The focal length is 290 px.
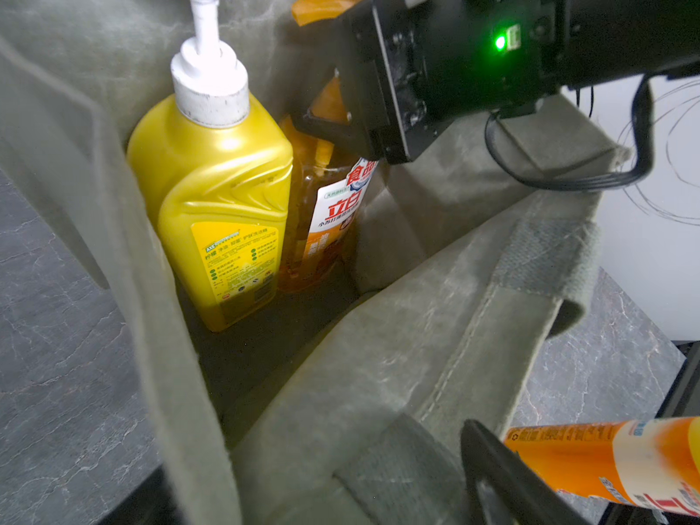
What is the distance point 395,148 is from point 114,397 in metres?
0.318

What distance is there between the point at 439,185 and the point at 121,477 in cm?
35.1

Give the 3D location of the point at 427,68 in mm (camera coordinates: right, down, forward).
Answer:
(35, -82, 134)

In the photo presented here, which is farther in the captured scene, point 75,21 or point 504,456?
point 75,21

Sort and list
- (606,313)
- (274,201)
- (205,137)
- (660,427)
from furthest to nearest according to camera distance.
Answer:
1. (606,313)
2. (660,427)
3. (274,201)
4. (205,137)

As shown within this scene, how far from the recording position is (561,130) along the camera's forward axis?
182 mm

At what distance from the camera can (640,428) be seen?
0.720ft

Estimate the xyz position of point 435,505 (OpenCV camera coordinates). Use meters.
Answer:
(0.025, 0.066, 0.086)

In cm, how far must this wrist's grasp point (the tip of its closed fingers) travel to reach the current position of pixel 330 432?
1.2

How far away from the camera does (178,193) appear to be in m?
0.145

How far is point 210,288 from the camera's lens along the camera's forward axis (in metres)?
0.224

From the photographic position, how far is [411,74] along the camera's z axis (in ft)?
0.448

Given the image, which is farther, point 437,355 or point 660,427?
point 660,427

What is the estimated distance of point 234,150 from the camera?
149mm

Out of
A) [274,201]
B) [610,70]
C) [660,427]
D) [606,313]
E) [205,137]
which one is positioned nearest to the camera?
[610,70]

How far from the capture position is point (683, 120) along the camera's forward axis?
459mm

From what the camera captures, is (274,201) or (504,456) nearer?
(504,456)

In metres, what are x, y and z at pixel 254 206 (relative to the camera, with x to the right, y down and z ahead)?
(-0.060, -0.032, 0.180)

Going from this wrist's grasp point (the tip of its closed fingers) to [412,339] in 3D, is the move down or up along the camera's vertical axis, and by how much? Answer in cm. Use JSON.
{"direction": "up", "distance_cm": 1.8}

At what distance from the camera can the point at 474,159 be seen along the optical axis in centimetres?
21.4

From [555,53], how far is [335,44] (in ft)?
0.293

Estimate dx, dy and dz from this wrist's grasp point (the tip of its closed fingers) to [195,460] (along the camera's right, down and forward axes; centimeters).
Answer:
(-3.5, -0.5, -2.3)

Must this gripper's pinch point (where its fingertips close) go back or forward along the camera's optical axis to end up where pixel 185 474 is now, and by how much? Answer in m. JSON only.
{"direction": "back", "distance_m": 0.025}

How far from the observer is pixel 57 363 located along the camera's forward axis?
263mm

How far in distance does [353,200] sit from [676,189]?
22.51 inches

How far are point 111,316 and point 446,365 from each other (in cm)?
33.3

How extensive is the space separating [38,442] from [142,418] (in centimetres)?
7.7
